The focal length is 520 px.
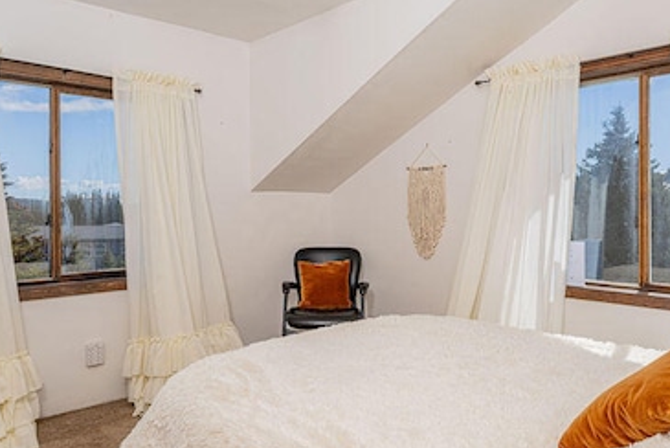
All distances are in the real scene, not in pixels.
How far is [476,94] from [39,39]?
2.74 metres

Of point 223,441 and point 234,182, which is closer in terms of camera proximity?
point 223,441

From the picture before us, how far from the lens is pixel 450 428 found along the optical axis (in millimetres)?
1391

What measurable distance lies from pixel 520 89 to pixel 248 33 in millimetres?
1966

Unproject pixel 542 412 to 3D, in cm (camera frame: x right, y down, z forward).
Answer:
(58, 53, 147)

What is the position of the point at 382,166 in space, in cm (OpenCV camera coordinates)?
(38, -46, 407)

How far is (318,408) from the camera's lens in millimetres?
1506

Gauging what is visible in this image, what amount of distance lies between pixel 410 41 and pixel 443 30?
0.20 m

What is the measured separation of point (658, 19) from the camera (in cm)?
275

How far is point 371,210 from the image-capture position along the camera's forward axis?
13.6 ft

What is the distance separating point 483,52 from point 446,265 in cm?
145

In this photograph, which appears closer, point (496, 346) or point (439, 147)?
point (496, 346)

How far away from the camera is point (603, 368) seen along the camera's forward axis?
1.82 m

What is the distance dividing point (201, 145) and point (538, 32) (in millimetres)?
2361

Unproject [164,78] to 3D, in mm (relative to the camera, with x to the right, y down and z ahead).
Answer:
(-1139, -980, 3447)

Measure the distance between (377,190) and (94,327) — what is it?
2231 mm

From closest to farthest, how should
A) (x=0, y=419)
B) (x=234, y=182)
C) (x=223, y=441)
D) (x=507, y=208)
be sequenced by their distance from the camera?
(x=223, y=441) < (x=0, y=419) < (x=507, y=208) < (x=234, y=182)

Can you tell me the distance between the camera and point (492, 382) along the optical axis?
1.72m

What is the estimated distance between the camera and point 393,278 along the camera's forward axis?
4032mm

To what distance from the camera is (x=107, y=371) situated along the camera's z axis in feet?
11.0

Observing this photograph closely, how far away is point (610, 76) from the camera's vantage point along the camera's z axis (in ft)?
9.83

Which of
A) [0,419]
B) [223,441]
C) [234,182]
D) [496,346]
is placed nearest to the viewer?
[223,441]
